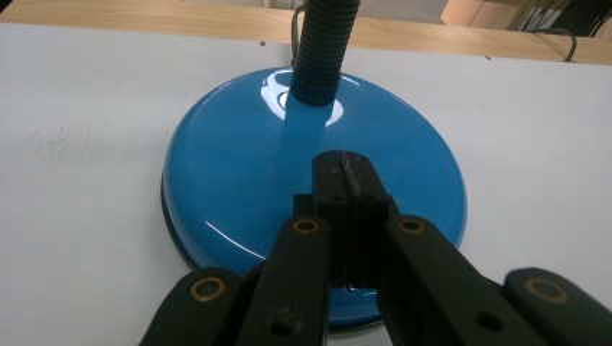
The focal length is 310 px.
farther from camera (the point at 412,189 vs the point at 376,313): the point at 412,189
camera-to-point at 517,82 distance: 262 mm
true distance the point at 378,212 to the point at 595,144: 239 mm
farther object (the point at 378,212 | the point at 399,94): the point at 399,94
